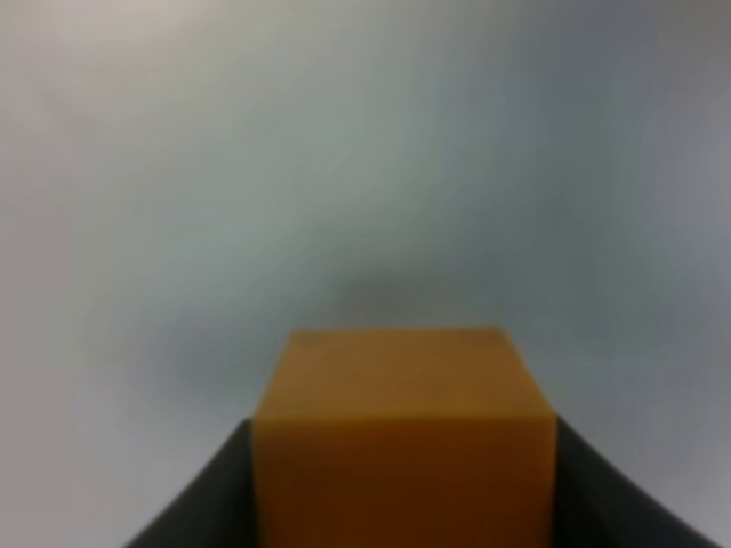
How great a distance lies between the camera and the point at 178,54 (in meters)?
0.137

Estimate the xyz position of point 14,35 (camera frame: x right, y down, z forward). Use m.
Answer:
(-0.067, -0.045, 0.133)

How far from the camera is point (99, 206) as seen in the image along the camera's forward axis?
0.148 meters

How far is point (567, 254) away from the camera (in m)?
0.163

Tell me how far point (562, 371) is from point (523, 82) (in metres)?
0.074

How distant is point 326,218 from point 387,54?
0.122 ft

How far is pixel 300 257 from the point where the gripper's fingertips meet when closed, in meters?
0.053

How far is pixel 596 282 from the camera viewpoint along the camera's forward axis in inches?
6.57

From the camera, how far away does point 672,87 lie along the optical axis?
0.149 meters

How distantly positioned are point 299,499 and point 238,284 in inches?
2.85

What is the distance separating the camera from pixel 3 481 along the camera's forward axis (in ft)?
0.572

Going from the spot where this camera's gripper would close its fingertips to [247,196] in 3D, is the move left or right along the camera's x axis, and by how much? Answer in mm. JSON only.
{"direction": "left", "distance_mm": 28}

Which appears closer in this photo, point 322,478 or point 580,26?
point 322,478

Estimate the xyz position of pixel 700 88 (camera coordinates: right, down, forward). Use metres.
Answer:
(0.071, -0.040, 0.149)

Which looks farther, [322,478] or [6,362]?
[6,362]

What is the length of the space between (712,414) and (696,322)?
30 millimetres

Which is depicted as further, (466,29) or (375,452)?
(466,29)

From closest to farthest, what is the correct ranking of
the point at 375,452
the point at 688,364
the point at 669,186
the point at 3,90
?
the point at 375,452 → the point at 3,90 → the point at 669,186 → the point at 688,364

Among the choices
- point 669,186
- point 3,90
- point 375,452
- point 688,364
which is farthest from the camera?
point 688,364

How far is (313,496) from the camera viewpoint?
0.095 m

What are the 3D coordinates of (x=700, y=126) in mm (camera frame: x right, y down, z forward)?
(72, -32, 153)

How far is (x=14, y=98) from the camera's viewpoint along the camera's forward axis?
0.451ft

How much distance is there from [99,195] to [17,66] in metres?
0.029

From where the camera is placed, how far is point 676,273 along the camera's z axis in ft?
0.551

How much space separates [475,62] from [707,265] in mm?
76

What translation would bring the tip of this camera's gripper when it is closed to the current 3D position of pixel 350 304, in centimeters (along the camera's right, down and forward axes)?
(-0.7, -2.3, 4.3)

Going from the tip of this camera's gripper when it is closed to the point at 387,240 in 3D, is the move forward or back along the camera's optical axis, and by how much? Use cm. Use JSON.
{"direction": "forward", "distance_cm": 3.7}
